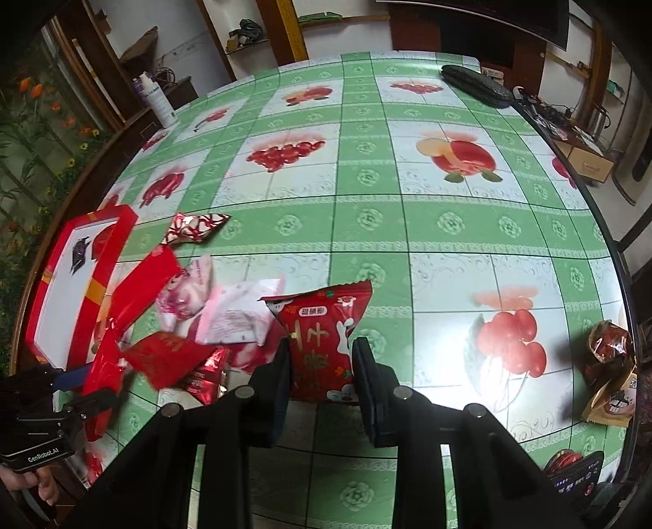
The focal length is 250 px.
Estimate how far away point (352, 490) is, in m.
0.112
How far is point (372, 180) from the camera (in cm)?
21.5
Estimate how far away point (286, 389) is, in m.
0.091
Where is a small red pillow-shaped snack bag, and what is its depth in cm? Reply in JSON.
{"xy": [326, 334], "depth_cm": 10.0}
